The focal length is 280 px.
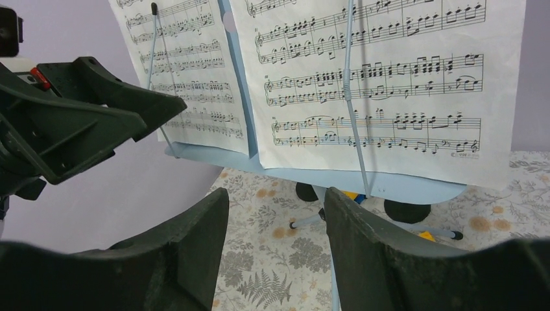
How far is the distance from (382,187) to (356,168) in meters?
0.033

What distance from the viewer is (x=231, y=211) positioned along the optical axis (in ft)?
3.141

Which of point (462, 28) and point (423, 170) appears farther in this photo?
point (423, 170)

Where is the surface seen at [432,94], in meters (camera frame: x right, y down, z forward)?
(0.104, -0.043, 0.186)

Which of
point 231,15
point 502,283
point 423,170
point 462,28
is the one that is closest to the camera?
point 502,283

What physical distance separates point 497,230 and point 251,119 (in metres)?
0.612

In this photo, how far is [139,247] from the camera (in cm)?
7.0

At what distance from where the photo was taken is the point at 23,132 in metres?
0.206

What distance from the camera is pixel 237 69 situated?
0.288 meters

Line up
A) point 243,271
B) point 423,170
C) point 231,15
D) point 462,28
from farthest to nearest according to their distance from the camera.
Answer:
point 243,271 → point 231,15 → point 423,170 → point 462,28

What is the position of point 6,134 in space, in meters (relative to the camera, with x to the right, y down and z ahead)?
(-0.196, -0.018, 0.201)

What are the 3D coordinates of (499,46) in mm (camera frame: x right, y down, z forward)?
(123, -62, 154)

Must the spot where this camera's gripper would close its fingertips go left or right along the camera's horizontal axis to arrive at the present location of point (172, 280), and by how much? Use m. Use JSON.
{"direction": "left", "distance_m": 0.026}

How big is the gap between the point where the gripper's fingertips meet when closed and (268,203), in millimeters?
780

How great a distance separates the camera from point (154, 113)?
0.287 meters

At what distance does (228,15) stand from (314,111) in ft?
0.403

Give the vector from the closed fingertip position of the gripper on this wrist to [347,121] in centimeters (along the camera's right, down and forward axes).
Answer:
(6.0, -5.0, 8.8)

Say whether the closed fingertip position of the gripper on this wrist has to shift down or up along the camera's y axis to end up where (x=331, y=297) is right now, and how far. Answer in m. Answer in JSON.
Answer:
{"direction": "down", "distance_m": 0.299}

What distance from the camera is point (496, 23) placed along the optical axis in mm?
150

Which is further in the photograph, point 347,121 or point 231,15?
point 231,15

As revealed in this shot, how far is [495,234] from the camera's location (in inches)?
23.45

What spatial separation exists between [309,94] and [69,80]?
233 millimetres

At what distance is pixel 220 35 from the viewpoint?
0.281 metres

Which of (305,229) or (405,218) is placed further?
(305,229)

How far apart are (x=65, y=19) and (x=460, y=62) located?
0.914m

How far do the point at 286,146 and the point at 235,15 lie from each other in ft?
0.431

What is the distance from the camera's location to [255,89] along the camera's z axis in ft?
0.913
